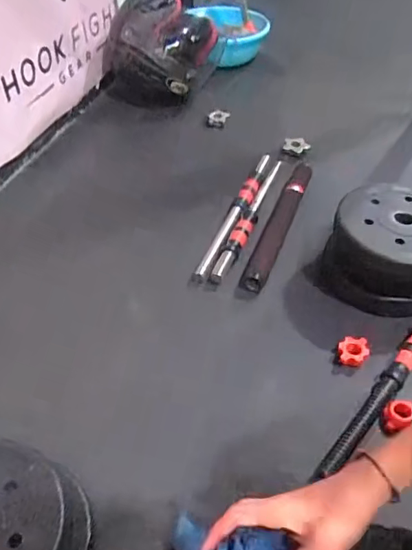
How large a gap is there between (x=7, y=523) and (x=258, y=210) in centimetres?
70.5

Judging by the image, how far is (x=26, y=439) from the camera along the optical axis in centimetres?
74.4

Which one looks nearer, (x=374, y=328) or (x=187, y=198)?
(x=374, y=328)

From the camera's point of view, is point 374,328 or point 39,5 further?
point 39,5

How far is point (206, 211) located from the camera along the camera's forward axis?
145.8 cm

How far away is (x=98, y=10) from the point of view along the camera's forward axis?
4.214ft

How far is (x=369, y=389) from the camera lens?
0.732 meters

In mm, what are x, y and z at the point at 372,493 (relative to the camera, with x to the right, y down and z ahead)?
(144, 188, 421)

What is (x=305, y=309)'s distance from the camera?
858 mm

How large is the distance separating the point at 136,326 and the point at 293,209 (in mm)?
441

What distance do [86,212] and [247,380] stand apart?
83.7cm

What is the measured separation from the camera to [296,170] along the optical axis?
1095 millimetres

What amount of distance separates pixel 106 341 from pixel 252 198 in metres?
0.450

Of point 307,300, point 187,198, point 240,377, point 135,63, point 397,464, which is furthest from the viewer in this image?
point 187,198

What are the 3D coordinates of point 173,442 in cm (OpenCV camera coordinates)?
(-5.0, 26.1, 77.1)

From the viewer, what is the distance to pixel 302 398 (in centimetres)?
75.8

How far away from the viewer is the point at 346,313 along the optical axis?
0.839 m

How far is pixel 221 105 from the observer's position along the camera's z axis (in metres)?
1.491

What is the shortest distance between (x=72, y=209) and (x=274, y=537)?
111.8 cm

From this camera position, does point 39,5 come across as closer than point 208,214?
Yes

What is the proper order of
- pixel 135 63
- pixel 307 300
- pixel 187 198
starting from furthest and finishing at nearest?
pixel 187 198, pixel 135 63, pixel 307 300

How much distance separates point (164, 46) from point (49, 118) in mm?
350

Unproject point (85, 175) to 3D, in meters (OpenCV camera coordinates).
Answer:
(-0.340, -0.281, 1.403)
